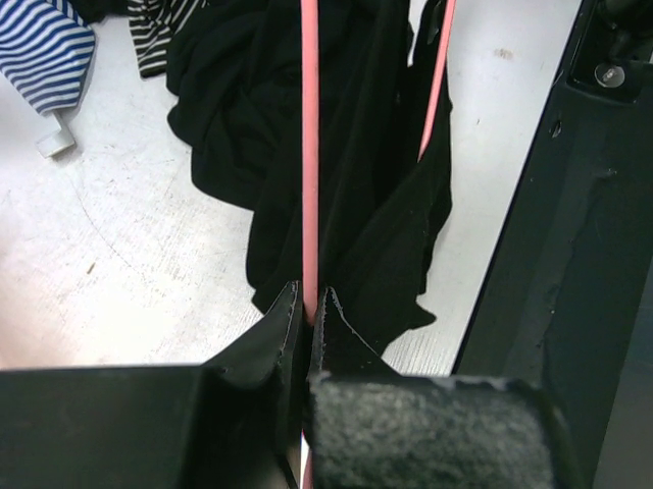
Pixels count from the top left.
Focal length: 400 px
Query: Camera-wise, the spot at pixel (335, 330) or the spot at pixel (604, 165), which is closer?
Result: spot at pixel (335, 330)
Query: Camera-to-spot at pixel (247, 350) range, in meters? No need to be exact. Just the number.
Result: 0.08
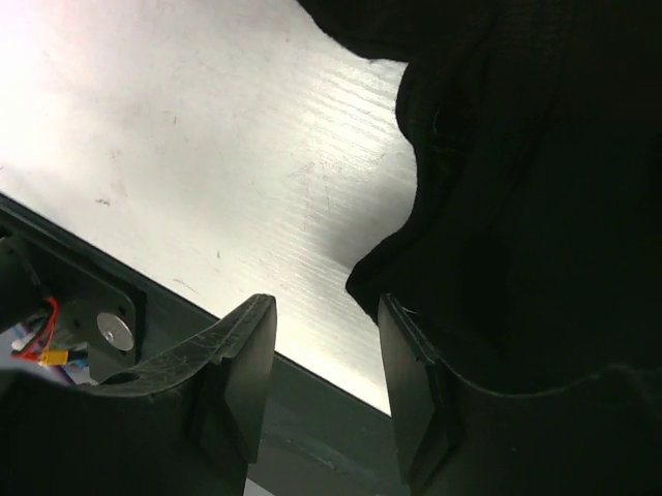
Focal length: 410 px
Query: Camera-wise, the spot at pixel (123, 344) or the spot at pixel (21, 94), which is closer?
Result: spot at pixel (21, 94)
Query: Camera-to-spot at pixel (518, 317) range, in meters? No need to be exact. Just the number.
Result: 0.15
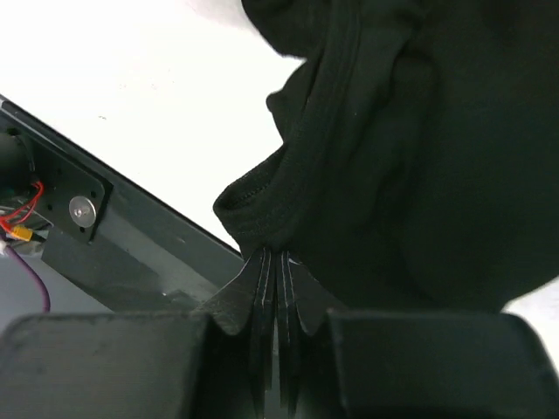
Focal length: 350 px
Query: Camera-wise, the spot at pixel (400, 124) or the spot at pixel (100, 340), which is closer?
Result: spot at pixel (100, 340)
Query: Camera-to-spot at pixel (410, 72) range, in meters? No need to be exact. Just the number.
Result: 0.20
